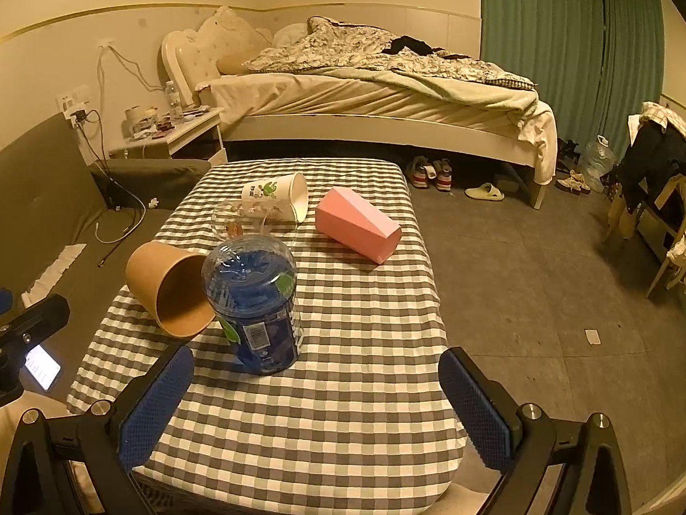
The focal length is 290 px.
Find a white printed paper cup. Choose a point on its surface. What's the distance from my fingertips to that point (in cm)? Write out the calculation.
Where the fingertips would meet: pixel (320, 342), depth ≈ 12.9 cm
White printed paper cup: pixel (289, 187), depth ≈ 37.7 cm
Ahead = object depth - fingertip depth = 37.7 - 12.9 = 24.8 cm
Right of the fingertips ≈ -3.7 cm
Down from the fingertips ≈ -13.3 cm
Total distance = √(ahead² + right² + down²) = √(24.8² + (-3.7)² + (-13.3)²) = 28.4 cm
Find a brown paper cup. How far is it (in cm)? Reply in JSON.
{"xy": [163, 273], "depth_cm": 23.8}
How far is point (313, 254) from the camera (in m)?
0.371
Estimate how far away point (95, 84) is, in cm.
82.8
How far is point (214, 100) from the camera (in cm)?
138.1
